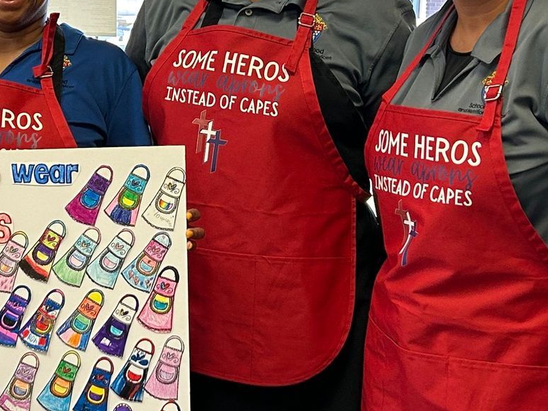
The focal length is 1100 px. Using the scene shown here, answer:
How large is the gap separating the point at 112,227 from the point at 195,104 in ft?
0.91

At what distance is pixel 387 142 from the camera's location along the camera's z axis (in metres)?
1.77

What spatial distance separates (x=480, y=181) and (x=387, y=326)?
30 centimetres

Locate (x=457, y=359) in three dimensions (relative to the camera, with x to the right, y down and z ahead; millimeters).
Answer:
(271, 229, 1693)

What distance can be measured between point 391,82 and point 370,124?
0.27 ft

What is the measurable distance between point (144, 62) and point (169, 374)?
2.04 ft

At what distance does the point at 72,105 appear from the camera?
74.6 inches

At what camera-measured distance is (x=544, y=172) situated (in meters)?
1.65

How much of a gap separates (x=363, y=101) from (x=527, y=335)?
20.0 inches

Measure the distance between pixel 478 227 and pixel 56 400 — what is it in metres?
0.73

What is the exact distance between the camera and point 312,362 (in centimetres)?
193

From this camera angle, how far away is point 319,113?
1.87m

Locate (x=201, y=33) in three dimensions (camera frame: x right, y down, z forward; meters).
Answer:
(-0.13, -0.31, 1.94)

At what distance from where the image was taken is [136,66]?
2.01m

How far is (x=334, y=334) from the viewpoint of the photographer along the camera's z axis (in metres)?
1.94

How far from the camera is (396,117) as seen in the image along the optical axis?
1749 mm

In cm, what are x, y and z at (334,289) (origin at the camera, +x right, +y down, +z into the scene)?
(10, 14, 194)

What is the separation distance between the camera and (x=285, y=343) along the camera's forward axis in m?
1.92
